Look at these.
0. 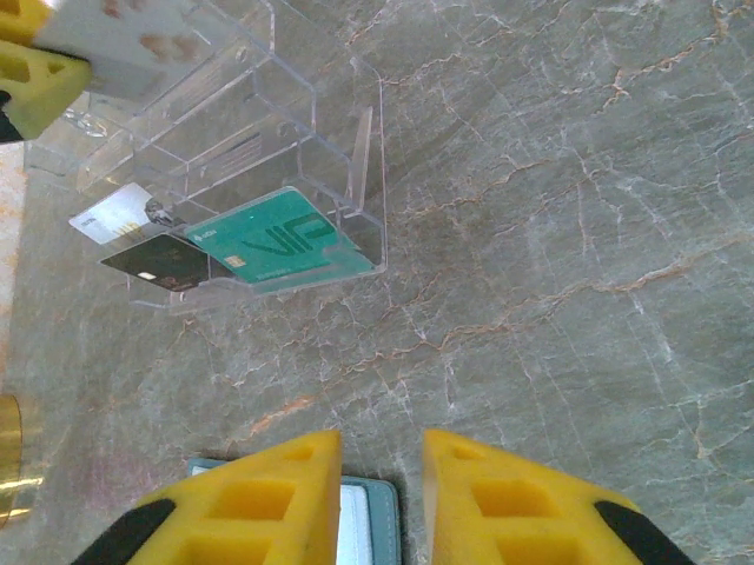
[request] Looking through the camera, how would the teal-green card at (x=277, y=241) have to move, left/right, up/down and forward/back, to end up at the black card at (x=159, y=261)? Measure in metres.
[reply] 0.084 m to the left / 0.006 m down / 0.059 m forward.
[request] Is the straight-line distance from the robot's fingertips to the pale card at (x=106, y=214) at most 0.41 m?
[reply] Yes.
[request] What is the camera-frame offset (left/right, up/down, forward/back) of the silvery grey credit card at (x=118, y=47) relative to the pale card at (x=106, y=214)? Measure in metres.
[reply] 0.048 m to the right / 0.060 m up / 0.072 m back.
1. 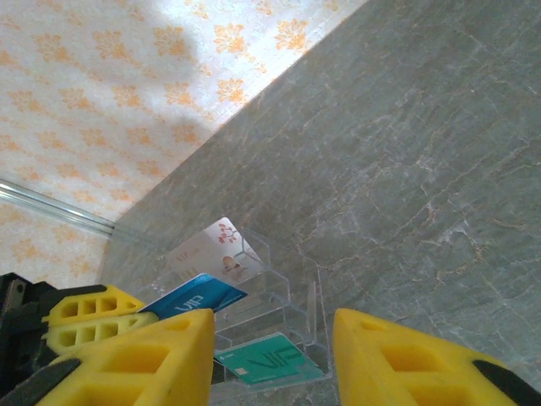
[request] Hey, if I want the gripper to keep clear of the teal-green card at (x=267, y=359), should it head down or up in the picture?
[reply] Up.
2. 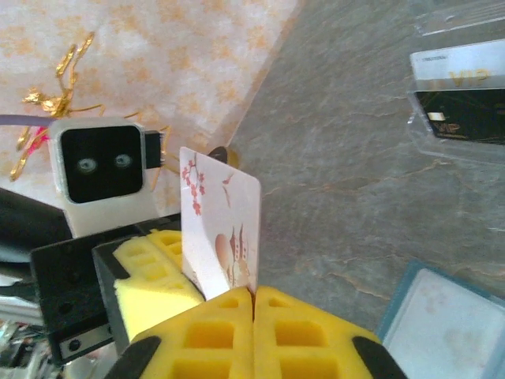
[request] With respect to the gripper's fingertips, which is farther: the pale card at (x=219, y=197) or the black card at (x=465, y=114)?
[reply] The black card.
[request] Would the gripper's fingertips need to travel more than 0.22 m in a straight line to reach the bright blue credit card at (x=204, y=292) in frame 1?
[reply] No.
